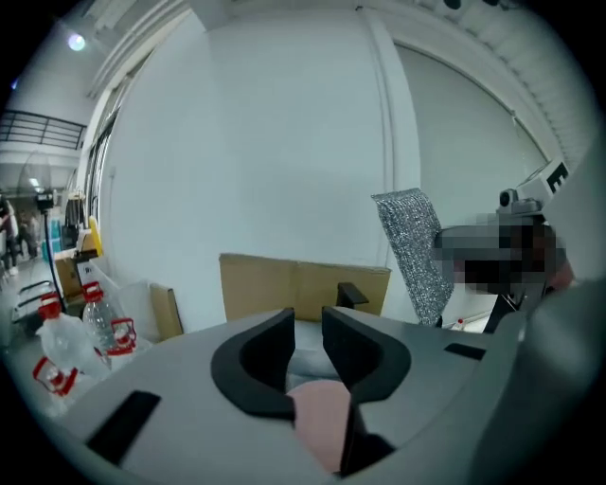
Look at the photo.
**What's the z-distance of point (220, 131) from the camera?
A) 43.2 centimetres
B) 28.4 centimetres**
A

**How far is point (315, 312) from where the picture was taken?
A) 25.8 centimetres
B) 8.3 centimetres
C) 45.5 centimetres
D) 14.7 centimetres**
C

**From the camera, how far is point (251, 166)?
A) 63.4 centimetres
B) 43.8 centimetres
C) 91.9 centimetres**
B

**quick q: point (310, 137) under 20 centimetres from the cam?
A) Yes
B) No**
B

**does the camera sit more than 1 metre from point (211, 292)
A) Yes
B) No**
B

